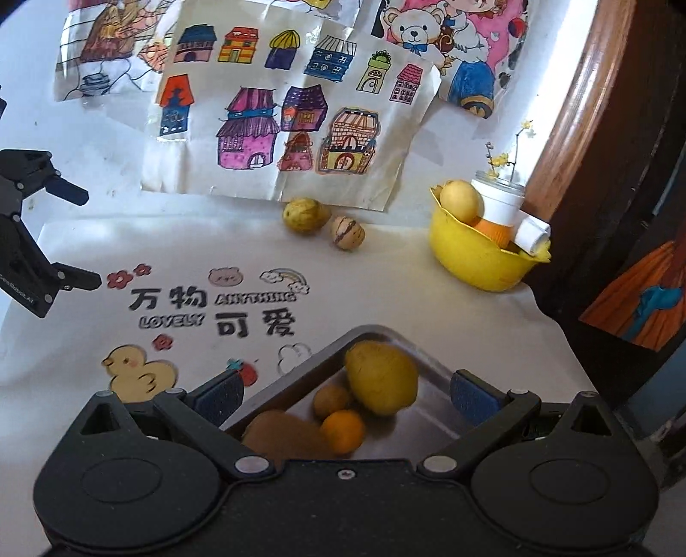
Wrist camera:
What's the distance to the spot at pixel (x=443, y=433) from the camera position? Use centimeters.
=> I'd say 27 cm.
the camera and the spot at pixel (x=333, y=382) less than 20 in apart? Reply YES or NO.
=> YES
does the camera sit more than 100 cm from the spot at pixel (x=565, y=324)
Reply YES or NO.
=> NO
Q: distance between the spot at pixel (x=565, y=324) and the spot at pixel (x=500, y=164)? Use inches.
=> Just about 20 in.
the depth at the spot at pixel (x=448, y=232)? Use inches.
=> Roughly 17 in from the viewpoint.
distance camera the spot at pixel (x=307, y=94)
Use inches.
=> Maybe 13 in.
